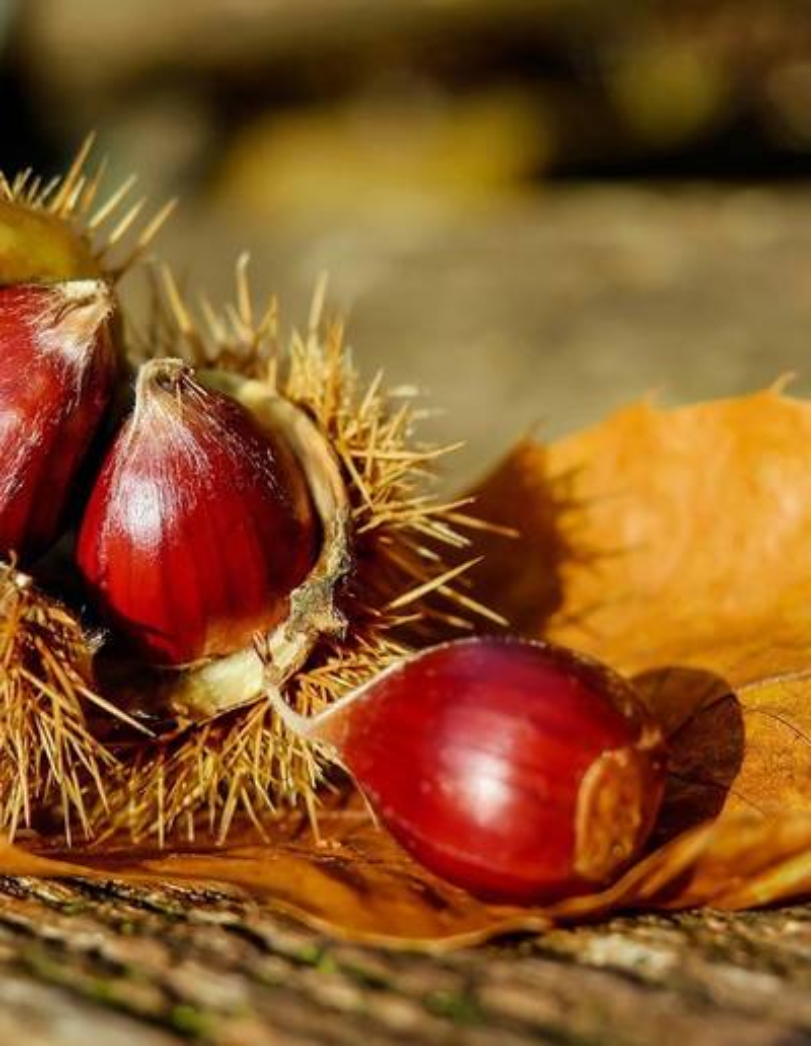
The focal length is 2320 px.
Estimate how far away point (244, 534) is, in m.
0.223
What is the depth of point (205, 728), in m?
0.229
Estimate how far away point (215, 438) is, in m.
0.223
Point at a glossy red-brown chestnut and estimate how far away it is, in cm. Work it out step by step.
Position in the image: (501, 767)
Edges: (274, 698), (655, 811)
Size in the image = sqrt((655 - 274)^2 + (811 - 698)^2) = 397 px
Actual size: about 3.5 cm
Distance = focal length * actual size / size in the image = 2320 * 3.5 / 397 = 20.5 cm
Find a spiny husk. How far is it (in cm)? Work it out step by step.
Position in the image: (370, 596)
Edges: (256, 824), (321, 288)
Size in the image = sqrt((321 - 256)^2 + (824 - 288)^2) = 540 px
Actual size: about 5.6 cm
Distance = focal length * actual size / size in the image = 2320 * 5.6 / 540 = 24.1 cm
